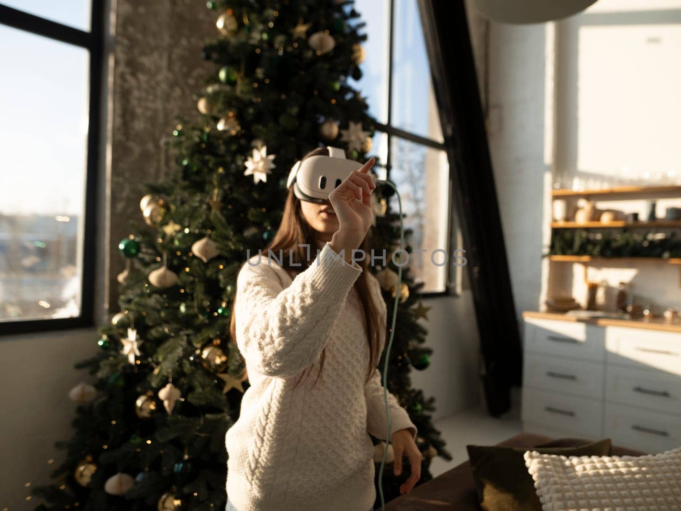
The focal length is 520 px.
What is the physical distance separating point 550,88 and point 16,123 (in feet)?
11.6

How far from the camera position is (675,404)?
294cm

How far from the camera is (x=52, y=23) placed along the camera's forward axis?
2149 millimetres

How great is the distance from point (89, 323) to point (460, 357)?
2765 millimetres

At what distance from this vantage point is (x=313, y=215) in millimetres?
1010

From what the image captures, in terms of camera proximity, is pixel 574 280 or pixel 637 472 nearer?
pixel 637 472

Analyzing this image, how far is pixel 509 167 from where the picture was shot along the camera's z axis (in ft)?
13.8

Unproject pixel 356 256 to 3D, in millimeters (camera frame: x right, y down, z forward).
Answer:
(32, 3, 1051)

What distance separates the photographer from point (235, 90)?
1860 mm

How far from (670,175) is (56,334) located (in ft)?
12.4

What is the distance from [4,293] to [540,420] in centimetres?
317

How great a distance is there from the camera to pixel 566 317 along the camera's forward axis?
3.41m

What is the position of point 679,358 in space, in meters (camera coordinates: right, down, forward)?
(1.95, 0.59, 2.96)

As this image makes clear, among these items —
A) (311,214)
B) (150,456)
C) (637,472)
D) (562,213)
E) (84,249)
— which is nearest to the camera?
(311,214)

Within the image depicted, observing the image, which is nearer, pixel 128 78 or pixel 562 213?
pixel 128 78

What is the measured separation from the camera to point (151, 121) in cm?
233

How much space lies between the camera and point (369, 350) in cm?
105

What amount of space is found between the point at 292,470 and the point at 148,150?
1781 millimetres

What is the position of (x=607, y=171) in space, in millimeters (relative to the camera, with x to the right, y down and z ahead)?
(1982, -621, 3833)

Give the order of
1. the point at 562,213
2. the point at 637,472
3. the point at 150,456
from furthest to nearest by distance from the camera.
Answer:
the point at 562,213 → the point at 150,456 → the point at 637,472

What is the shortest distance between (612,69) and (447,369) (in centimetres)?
254

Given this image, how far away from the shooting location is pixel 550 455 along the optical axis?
4.24ft

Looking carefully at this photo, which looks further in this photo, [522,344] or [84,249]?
[522,344]
